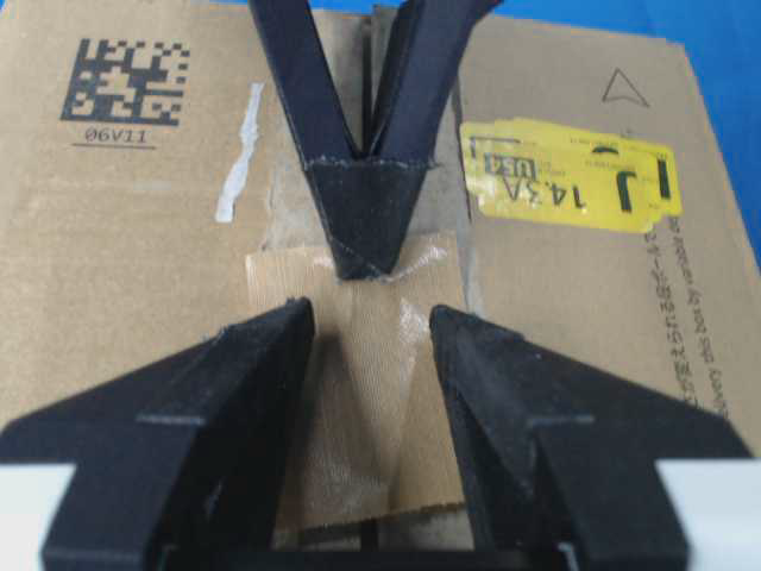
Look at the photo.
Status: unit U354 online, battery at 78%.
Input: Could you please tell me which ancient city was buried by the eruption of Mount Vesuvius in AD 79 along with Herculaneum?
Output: The city of Pompeii was buried along with Herculaneum.
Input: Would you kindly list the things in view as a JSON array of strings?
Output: ["cardboard box", "tan tape patch", "yellow label", "white strip", "printed square code", "black gripper fingers", "blue background"]
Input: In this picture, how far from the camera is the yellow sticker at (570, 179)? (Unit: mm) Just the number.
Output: 206
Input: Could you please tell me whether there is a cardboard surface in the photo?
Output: Yes, there is a cardboard surface in the photo.
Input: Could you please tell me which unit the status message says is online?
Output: Unit U354
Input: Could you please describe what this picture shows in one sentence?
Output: Black gripper fingers are positioned over a cardboard box that has a tan patch of tape and a yellow label on it, against a blue background.
